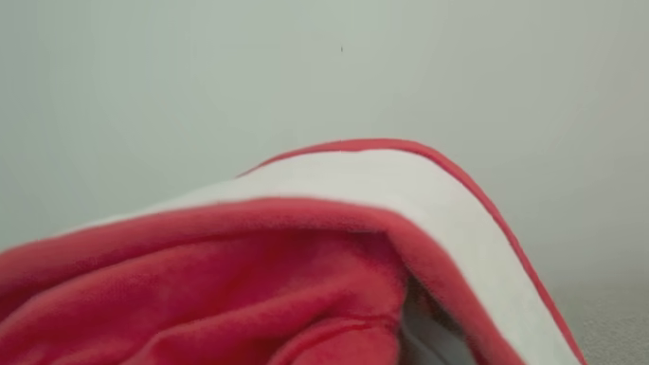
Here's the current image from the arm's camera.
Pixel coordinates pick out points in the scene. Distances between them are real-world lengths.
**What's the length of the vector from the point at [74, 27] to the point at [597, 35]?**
Best guess: 668 mm.

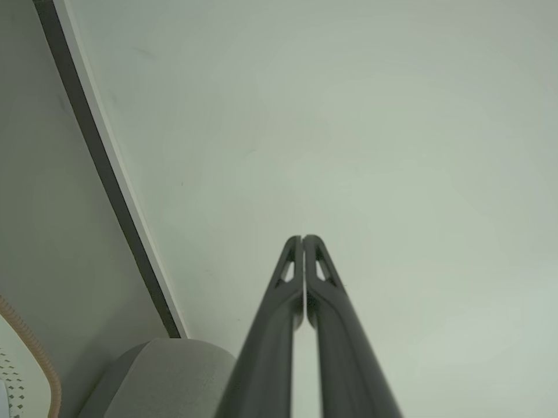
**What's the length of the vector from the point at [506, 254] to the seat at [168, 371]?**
Best guess: 883 mm.

